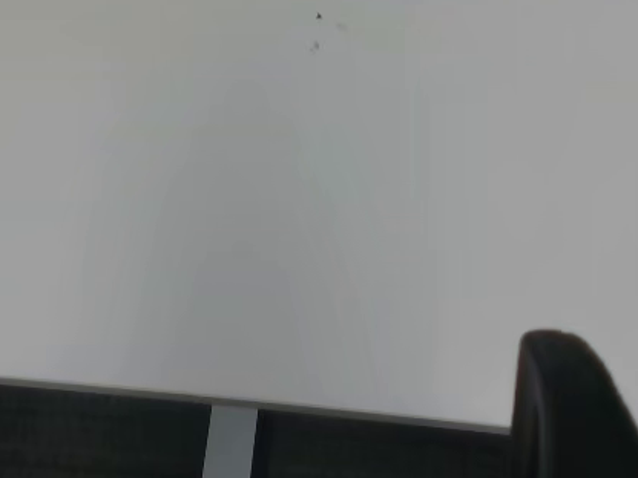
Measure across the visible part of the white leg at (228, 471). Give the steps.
True size ≈ 6.7 cm
Edge pixels: (202, 469), (251, 474)
Apparent size = sqrt((251 - 202)^2 + (474 - 469)^2) = 49 px
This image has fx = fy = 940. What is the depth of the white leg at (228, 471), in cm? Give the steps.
Depth = focal length * true size / apparent size = 940 * 6.7 / 49 = 128.5 cm
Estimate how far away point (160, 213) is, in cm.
51.4
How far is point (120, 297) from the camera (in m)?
0.49
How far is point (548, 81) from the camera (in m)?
0.54
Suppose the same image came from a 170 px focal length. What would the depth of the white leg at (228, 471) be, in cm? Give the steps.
Depth = focal length * true size / apparent size = 170 * 6.7 / 49 = 23.2 cm
